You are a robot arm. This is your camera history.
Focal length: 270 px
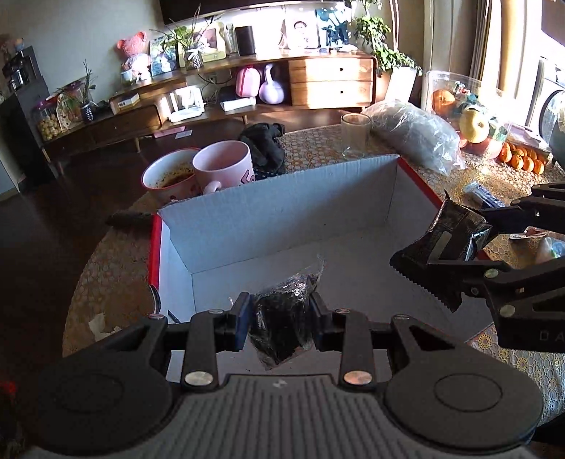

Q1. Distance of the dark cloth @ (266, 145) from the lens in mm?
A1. 464 mm.

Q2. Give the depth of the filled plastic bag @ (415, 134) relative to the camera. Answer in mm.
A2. 429 mm.

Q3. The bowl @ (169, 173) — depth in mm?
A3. 455 mm.

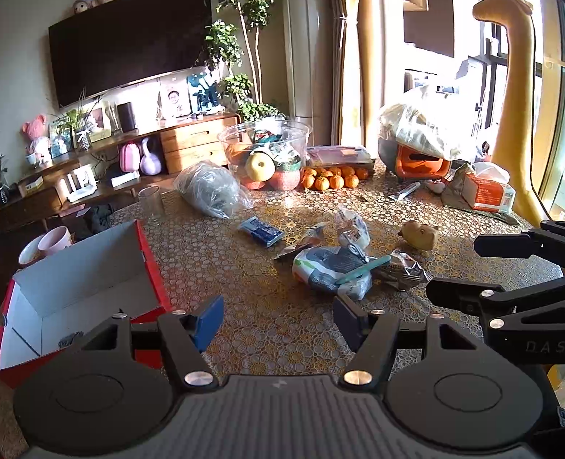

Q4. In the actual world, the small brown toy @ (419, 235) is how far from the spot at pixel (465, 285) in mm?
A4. 349 mm.

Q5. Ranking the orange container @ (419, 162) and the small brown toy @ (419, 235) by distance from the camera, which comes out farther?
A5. The orange container.

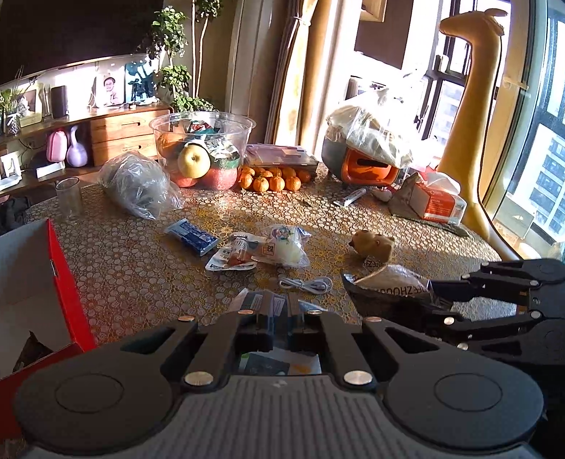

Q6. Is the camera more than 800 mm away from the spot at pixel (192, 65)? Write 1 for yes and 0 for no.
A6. 1

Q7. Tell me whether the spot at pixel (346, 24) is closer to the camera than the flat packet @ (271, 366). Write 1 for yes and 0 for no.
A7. 0

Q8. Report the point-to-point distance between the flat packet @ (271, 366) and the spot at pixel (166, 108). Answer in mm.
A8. 1587 mm.

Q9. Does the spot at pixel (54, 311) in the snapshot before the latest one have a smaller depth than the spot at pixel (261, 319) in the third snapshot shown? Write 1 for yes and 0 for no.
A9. 0

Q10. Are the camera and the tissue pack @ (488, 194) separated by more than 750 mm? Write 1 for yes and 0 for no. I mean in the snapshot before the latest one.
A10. 0

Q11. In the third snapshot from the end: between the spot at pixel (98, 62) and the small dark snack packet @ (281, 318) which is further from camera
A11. The spot at pixel (98, 62).

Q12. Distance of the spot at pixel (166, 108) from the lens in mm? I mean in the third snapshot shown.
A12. 1397 mm.

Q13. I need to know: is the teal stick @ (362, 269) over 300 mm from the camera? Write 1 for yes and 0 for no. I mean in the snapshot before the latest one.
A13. 1

